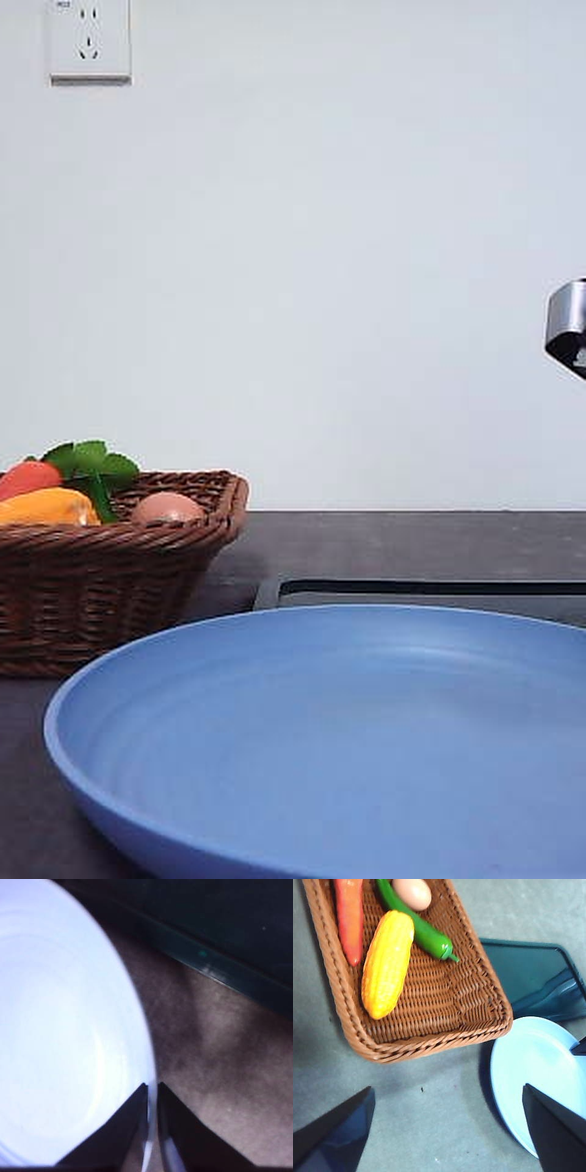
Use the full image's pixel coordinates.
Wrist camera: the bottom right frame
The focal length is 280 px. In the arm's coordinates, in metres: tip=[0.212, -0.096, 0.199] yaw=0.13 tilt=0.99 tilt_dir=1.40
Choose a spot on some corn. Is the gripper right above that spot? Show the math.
Corn: pixel (388, 962)
Where the gripper would land: (371, 1152)
Gap right in the image ~ -0.020 m (as if seen from straight overhead; perspective puts the point's pixel right of the landing spot)
Gap up in the image ~ 0.178 m
Image right, in the arm's axes = (cos(yaw), sin(yaw)) = (cos(0.13), sin(0.13)) = (0.992, 0.130)
Image up, in the arm's axes = (-sin(yaw), cos(yaw)) = (-0.130, 0.992)
Move = gap right * image right + gap up * image up = -0.020 * (0.992, 0.130) + 0.178 * (-0.130, 0.992) = (-0.043, 0.174) m
New position = tip + move = (0.212, -0.096) + (-0.043, 0.174) = (0.169, 0.078) m
Length of the move = sqrt((-0.043)**2 + 0.174**2) = 0.179 m
Lined up (within 0.02 m)? 0.179 >= 0.02, so no
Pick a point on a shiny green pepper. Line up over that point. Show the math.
Shiny green pepper: pixel (420, 928)
Where the gripper would land: (371, 1152)
Gap right in the image ~ 0.016 m
Gap up in the image ~ 0.266 m
Image right, in the arm's axes = (cos(yaw), sin(yaw)) = (cos(0.13), sin(0.13)) = (0.992, 0.130)
Image up, in the arm's axes = (-sin(yaw), cos(yaw)) = (-0.130, 0.992)
Move = gap right * image right + gap up * image up = 0.016 * (0.992, 0.130) + 0.266 * (-0.130, 0.992) = (-0.019, 0.266) m
New position = tip + move = (0.212, -0.096) + (-0.019, 0.266) = (0.193, 0.170) m
Length of the move = sqrt((-0.019)**2 + 0.266**2) = 0.267 m
Lined up already (within 0.02 m)? 0.267 >= 0.02, so no
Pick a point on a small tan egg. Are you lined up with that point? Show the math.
Small tan egg: pixel (411, 893)
Where the gripper would land: (371, 1152)
Gap right in the image ~ -0.002 m
Gap up in the image ~ 0.322 m
Image right, in the arm's axes = (cos(yaw), sin(yaw)) = (cos(0.13), sin(0.13)) = (0.992, 0.130)
Image up, in the arm's axes = (-sin(yaw), cos(yaw)) = (-0.130, 0.992)
Move = gap right * image right + gap up * image up = -0.002 * (0.992, 0.130) + 0.322 * (-0.130, 0.992) = (-0.044, 0.319) m
New position = tip + move = (0.212, -0.096) + (-0.044, 0.319) = (0.168, 0.223) m
Length of the move = sqrt((-0.044)**2 + 0.319**2) = 0.322 m
Lined up (within 0.02 m)? 0.322 >= 0.02, so no
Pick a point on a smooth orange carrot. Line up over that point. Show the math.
Smooth orange carrot: pixel (349, 916)
Where the gripper would land: (371, 1152)
Gap right in the image ~ -0.070 m
Gap up in the image ~ 0.234 m
Image right, in the arm's axes = (cos(yaw), sin(yaw)) = (cos(0.13), sin(0.13)) = (0.992, 0.130)
Image up, in the arm's axes = (-sin(yaw), cos(yaw)) = (-0.130, 0.992)
Move = gap right * image right + gap up * image up = -0.070 * (0.992, 0.130) + 0.234 * (-0.130, 0.992) = (-0.100, 0.223) m
New position = tip + move = (0.212, -0.096) + (-0.100, 0.223) = (0.112, 0.127) m
Length of the move = sqrt((-0.100)**2 + 0.223**2) = 0.244 m
Lined up already (within 0.02 m)? 0.244 >= 0.02, so no
